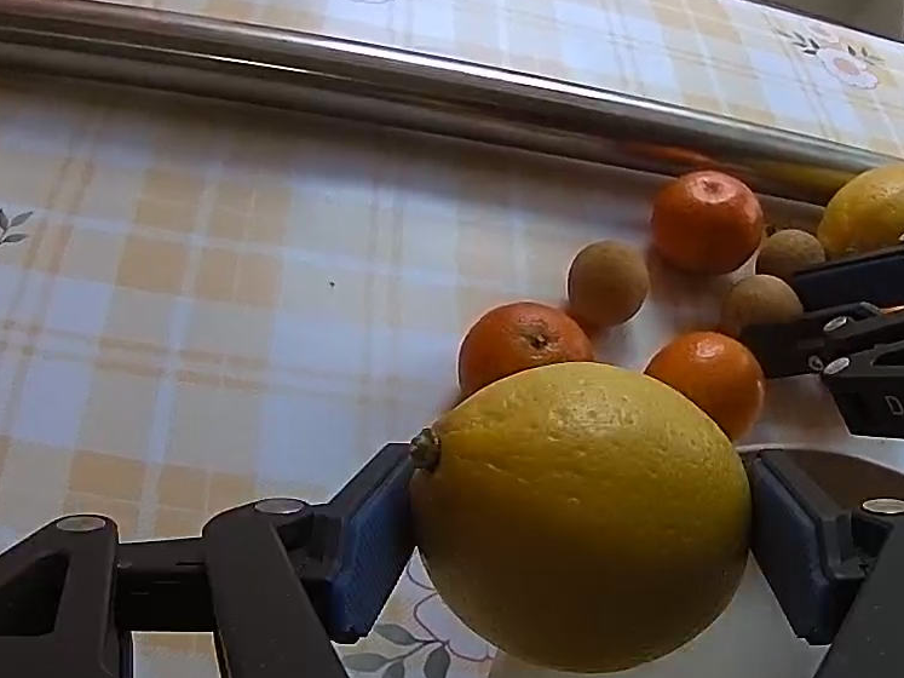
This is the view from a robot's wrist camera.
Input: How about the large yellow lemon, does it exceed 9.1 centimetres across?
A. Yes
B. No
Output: B. No
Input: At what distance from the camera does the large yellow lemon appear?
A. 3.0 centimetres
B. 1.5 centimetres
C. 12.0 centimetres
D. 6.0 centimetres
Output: C. 12.0 centimetres
